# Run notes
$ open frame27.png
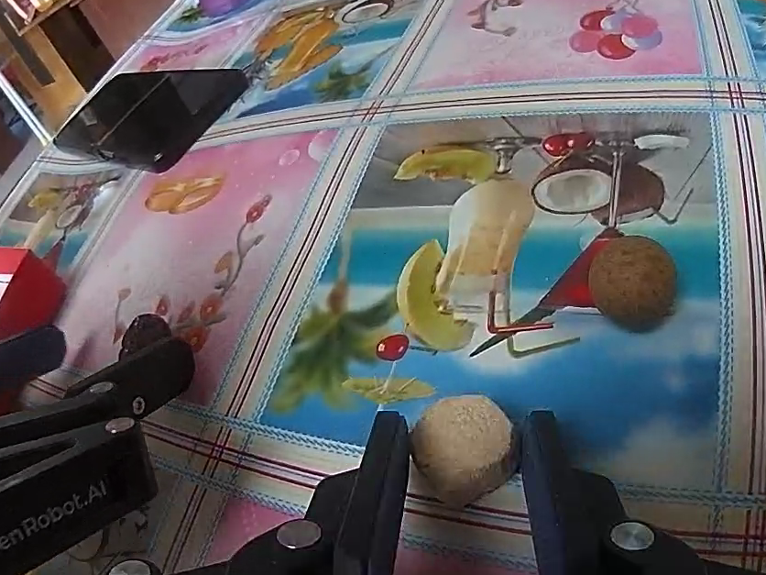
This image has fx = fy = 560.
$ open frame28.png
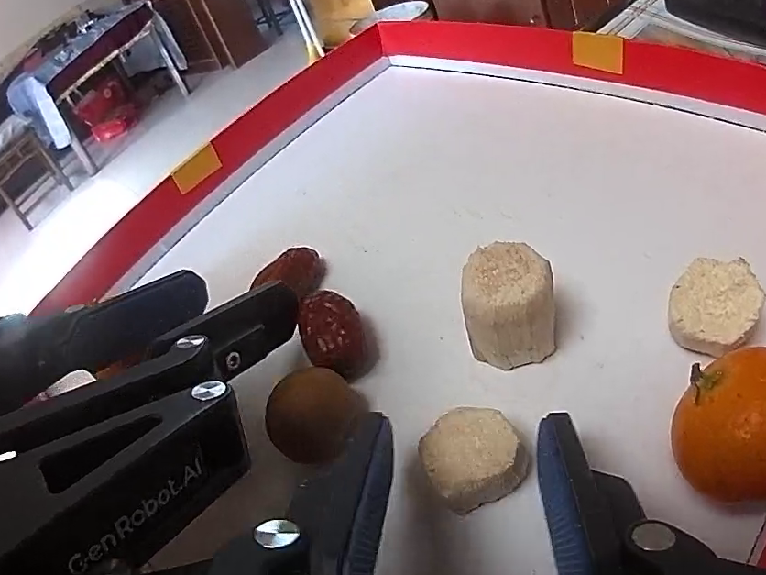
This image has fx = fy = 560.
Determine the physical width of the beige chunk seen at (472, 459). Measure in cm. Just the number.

2.4

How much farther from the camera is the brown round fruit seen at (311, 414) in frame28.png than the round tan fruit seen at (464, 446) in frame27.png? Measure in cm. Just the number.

2.0

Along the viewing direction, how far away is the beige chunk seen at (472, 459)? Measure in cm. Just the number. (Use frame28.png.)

12.2

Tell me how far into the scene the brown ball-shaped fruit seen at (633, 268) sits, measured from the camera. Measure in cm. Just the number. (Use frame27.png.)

12.6

